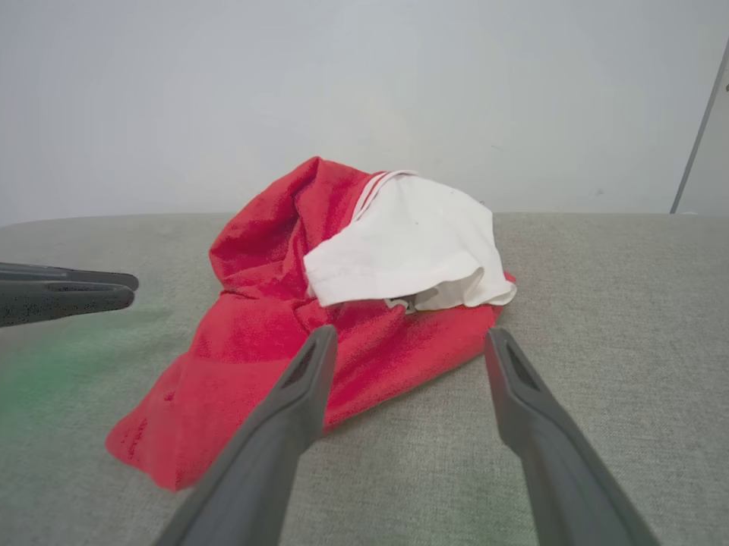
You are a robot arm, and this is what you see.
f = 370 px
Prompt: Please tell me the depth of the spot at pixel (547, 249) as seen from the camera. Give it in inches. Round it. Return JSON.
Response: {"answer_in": 12}

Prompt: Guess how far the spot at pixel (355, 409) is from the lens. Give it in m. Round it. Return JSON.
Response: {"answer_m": 0.17}

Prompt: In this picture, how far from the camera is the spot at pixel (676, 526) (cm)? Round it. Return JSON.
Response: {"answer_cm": 11}

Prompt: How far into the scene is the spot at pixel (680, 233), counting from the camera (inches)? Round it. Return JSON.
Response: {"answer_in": 12}

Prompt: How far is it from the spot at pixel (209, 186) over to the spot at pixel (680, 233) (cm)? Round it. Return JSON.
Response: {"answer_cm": 62}

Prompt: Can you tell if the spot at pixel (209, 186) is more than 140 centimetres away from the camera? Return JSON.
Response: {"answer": false}

